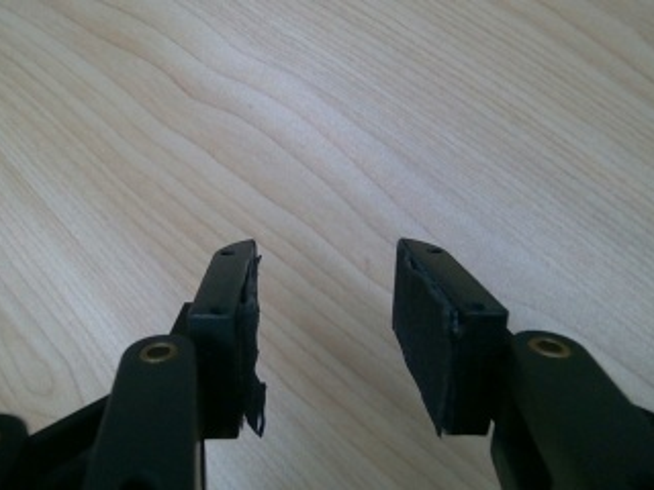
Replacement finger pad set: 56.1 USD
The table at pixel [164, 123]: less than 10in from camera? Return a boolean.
true
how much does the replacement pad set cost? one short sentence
The replacement pad set costs 56.1 USD.
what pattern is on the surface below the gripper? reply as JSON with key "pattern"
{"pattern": "wood grain"}
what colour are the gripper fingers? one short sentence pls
The gripper fingers are black.
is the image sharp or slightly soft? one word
Soft
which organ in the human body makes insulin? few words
The pancreas
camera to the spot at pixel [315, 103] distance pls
6.7in
